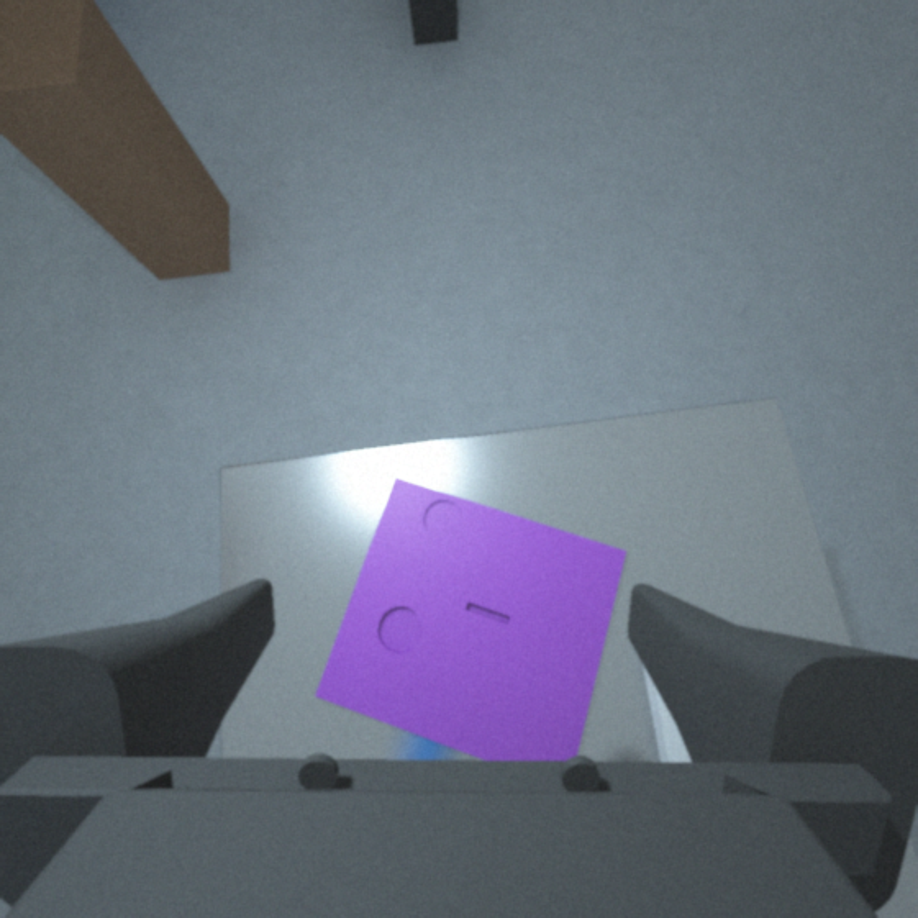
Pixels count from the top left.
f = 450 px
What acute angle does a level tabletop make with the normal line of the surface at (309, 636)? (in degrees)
90
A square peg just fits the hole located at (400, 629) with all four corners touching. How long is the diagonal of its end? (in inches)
1.5
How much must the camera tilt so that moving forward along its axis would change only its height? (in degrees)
13
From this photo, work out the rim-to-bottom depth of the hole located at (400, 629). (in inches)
0.3
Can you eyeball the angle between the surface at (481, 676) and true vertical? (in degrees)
90
